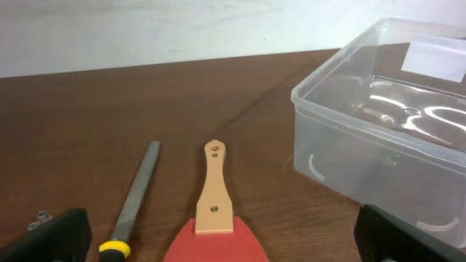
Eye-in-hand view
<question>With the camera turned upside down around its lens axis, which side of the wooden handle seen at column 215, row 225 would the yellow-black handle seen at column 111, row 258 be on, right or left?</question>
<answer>right</answer>
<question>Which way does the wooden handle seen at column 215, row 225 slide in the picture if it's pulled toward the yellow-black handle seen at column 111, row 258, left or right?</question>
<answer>left</answer>
